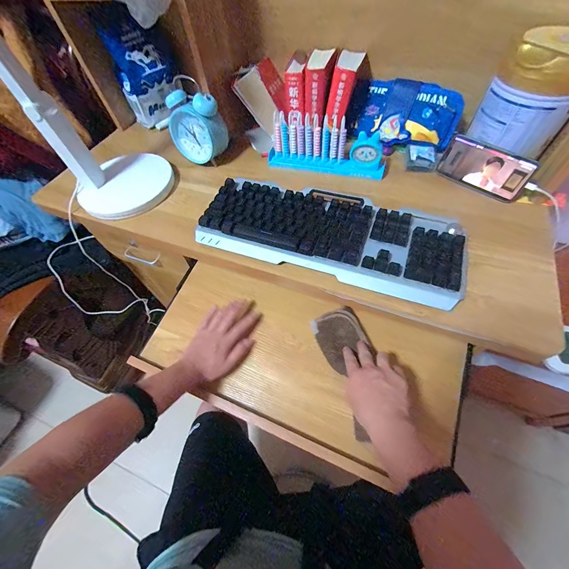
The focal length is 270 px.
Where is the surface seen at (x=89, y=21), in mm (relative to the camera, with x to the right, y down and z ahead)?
(-409, -550, 572)

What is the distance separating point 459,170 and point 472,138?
0.184 ft

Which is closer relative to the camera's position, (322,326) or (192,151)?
(322,326)

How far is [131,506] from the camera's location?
54.5 centimetres

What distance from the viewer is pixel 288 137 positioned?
1.847 feet

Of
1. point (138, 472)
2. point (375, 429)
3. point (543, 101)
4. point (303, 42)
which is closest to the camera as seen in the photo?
point (375, 429)

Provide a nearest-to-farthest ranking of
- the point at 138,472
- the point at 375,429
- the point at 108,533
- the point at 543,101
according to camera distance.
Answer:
the point at 375,429
the point at 543,101
the point at 108,533
the point at 138,472

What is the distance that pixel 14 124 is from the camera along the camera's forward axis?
0.589 meters

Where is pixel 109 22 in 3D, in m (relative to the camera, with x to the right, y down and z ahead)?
(-0.373, -0.557, 0.581)

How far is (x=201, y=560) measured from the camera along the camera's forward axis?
33.9 centimetres

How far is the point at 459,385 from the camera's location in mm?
462

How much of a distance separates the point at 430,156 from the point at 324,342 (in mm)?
425

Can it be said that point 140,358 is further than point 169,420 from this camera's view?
No

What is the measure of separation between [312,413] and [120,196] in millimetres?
615

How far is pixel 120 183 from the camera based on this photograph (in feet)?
1.969

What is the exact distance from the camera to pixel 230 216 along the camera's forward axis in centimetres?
47.9

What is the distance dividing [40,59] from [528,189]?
1.104m

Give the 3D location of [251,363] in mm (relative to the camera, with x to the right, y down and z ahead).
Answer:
(-63, 152, 527)

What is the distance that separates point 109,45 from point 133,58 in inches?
1.97

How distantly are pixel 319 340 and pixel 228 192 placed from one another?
1.070ft

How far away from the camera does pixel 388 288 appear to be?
406 millimetres

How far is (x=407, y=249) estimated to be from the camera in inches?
16.68
